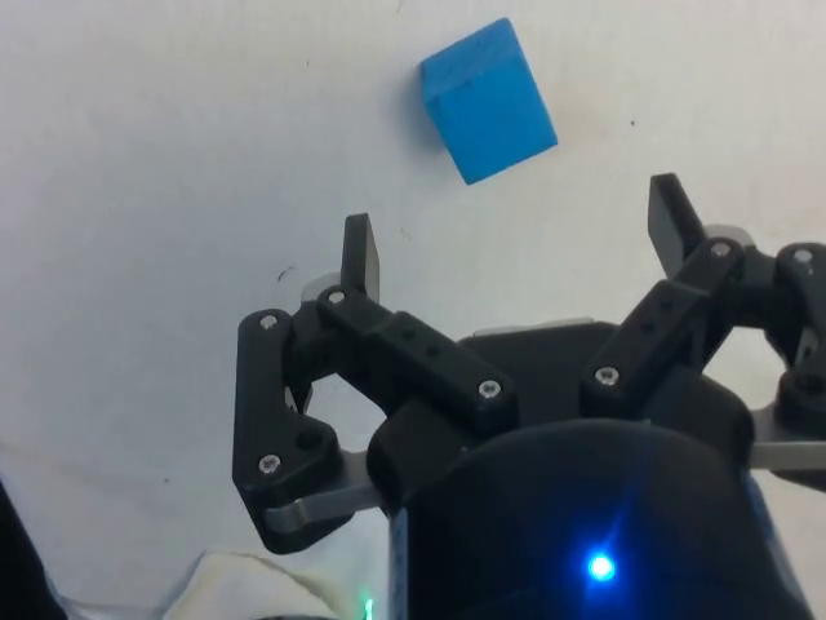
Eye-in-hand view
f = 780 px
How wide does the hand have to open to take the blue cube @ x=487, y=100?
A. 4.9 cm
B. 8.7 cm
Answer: A.
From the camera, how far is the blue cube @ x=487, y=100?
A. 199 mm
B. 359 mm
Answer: B.
